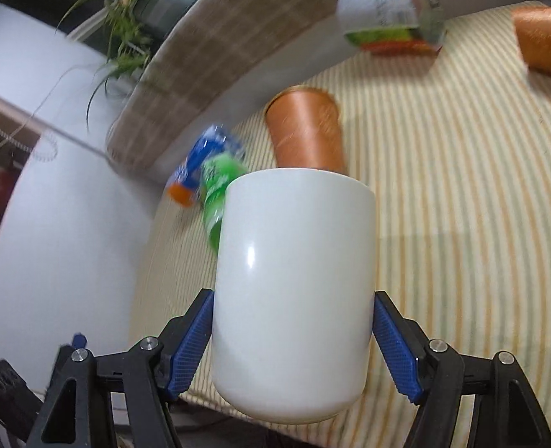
In camera coordinates, point (x=349, y=424) has a depth of 128 millimeters.
Point (x=406, y=104) sits 191 millimeters from the camera.
From the camera's viewpoint, the farther of point (x=356, y=413) and point (x=225, y=398) is point (x=356, y=413).
The picture puts point (x=103, y=386) at a depth of 60 millimeters.
The picture puts point (x=140, y=348) at a depth of 70 millimeters.
The distance of point (x=103, y=386) from point (x=220, y=7) is about 375 millimeters.
The camera sees point (x=220, y=7) at a depth of 237 millimeters.
